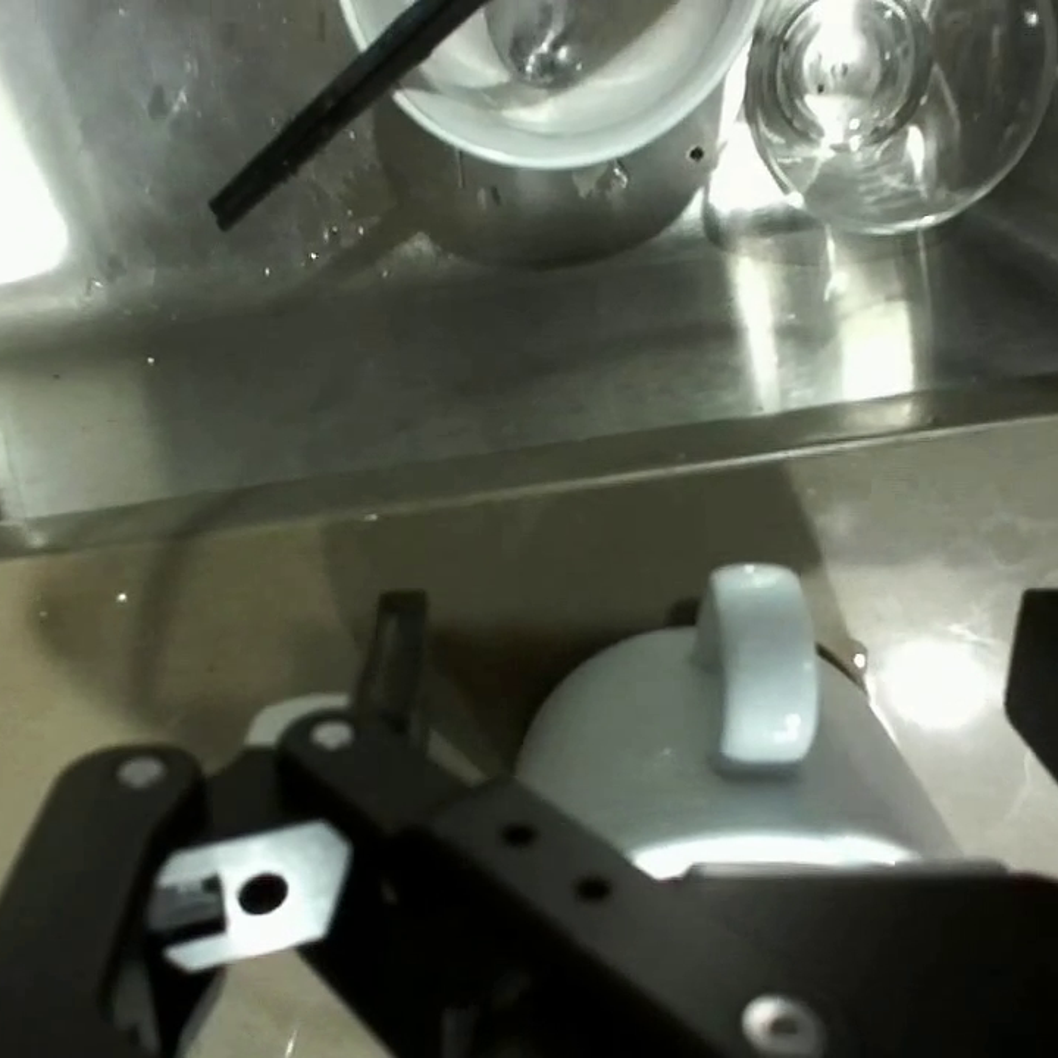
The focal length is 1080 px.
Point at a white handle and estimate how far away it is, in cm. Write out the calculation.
Location: (757, 619)
Edge pixels: (756, 565), (756, 767)
Apparent size = 767 − 565 = 202 px
Actual size ≈ 3.3 cm
Depth = focal length × actual size / apparent size = 1080 × 3.3 / 202 = 17.6 cm
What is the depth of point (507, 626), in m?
0.22
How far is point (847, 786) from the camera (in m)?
0.16
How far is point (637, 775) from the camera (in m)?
0.17
